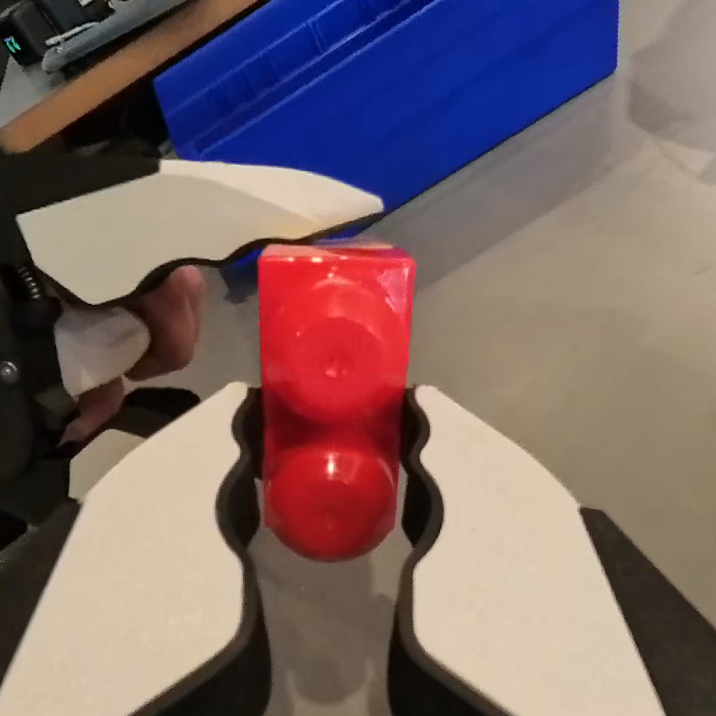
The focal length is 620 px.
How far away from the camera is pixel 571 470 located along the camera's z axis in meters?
0.247

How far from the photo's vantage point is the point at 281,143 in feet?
1.231

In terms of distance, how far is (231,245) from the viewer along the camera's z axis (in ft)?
0.518

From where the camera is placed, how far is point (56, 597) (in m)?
0.072
